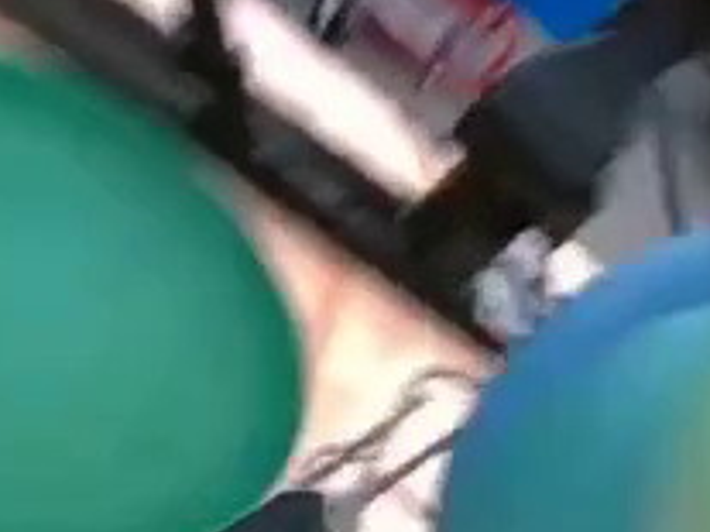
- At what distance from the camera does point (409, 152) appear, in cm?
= 74.8
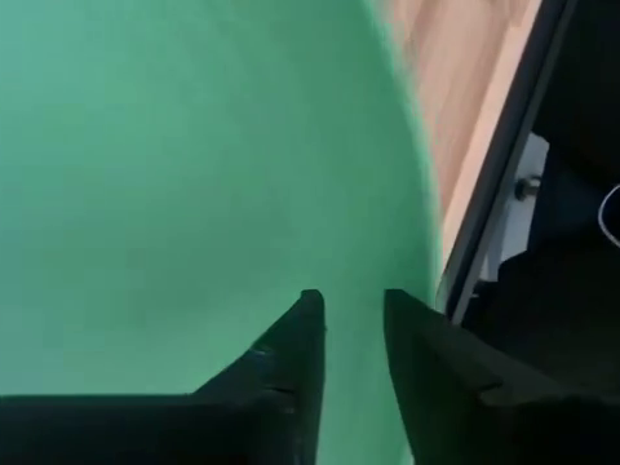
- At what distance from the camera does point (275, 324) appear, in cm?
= 8.1
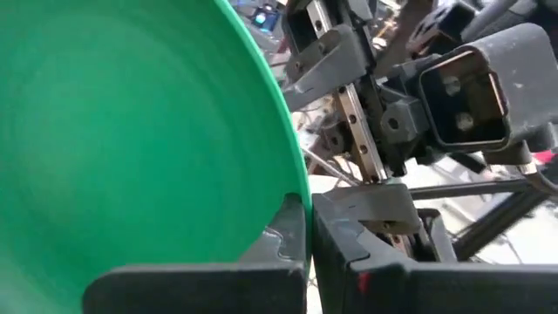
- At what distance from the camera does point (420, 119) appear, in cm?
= 15.3
